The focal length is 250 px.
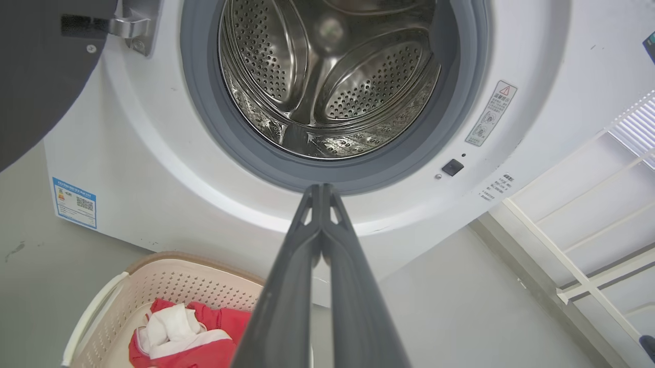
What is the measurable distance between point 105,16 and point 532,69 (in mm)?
424

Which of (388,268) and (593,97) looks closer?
(593,97)

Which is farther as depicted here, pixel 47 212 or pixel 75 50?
pixel 47 212

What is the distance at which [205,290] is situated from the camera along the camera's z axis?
0.455 m

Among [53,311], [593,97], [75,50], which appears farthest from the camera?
[53,311]

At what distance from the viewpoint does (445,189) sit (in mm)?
379

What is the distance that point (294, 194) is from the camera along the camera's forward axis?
1.325ft

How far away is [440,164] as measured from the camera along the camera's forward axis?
35.7 centimetres

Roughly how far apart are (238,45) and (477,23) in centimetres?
55.5

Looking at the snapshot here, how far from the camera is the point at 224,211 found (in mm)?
402

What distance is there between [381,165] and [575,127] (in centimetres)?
23.9

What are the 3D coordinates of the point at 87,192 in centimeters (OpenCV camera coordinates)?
(-38.3, 2.4, 39.3)

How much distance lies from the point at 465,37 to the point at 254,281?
1.518 feet

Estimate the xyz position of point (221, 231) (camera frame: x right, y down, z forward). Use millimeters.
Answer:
(-179, 92, 433)

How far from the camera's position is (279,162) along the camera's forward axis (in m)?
0.397

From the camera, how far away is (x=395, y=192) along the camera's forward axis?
39.4 cm

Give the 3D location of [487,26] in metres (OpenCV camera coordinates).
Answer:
(0.165, -0.154, 0.248)

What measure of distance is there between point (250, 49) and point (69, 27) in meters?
0.481

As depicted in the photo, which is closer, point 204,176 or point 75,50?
point 75,50

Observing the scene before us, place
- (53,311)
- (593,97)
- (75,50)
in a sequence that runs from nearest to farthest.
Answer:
(75,50) → (593,97) → (53,311)

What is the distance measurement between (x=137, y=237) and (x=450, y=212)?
0.549 m

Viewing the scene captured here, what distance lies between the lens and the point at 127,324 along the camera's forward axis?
1.333 ft

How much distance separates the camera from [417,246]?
44.5 centimetres
